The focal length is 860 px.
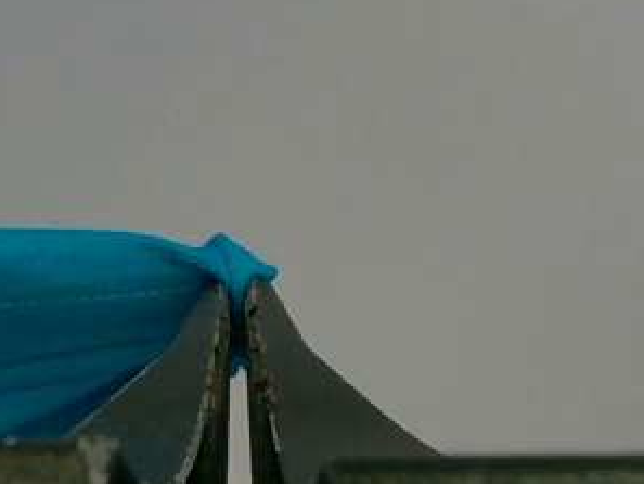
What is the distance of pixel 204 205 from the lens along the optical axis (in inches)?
18.01

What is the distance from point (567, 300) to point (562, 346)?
0.121ft

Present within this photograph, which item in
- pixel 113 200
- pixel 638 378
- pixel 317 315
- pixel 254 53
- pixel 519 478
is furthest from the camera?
pixel 638 378

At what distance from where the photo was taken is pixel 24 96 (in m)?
0.411

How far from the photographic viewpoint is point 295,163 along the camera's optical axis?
0.446 metres

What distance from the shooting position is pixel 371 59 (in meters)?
0.412

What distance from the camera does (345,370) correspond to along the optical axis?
21.31 inches

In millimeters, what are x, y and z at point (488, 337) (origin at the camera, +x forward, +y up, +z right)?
(530, -56, 99)

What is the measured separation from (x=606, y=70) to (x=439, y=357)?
0.203m

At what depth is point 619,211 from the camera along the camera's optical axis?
47.8cm

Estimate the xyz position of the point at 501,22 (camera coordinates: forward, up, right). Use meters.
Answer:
(0.405, 0.104, 0.084)

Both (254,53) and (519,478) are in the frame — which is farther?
(254,53)

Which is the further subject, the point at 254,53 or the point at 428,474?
the point at 254,53

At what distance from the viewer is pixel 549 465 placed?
0.035m

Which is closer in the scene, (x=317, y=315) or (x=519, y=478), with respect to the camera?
(x=519, y=478)

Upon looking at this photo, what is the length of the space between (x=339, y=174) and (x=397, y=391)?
169 mm

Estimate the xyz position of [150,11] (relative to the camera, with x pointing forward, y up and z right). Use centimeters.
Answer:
(38.9, 10.8, -8.1)

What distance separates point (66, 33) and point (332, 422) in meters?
0.349

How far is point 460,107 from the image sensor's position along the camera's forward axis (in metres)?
0.432

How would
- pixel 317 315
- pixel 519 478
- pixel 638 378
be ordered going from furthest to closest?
pixel 638 378
pixel 317 315
pixel 519 478

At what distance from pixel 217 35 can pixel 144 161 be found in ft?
0.268

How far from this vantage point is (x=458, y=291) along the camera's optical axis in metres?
0.506

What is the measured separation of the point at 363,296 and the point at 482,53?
0.529 ft
